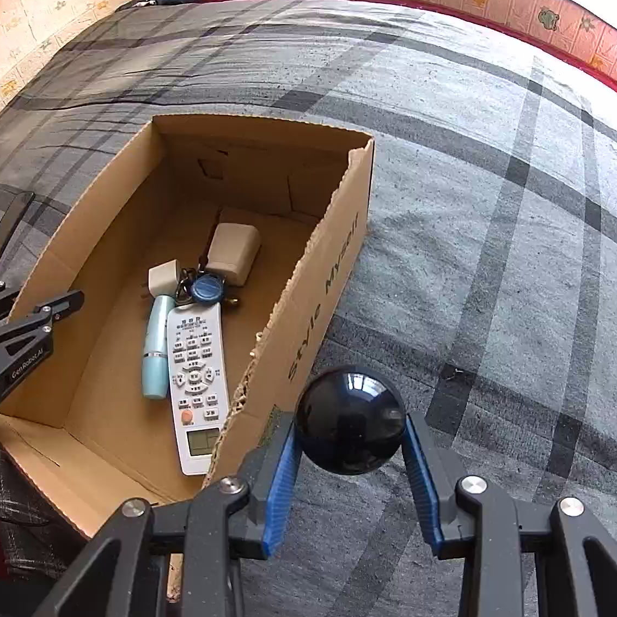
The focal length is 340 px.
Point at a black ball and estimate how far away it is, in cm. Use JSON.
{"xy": [350, 421], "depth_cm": 10.1}
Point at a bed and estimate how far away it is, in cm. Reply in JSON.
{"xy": [523, 230], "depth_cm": 31.5}
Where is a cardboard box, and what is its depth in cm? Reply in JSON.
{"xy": [305, 295], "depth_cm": 17.6}
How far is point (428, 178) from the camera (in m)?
0.33
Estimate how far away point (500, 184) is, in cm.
33.6
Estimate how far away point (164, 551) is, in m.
0.06
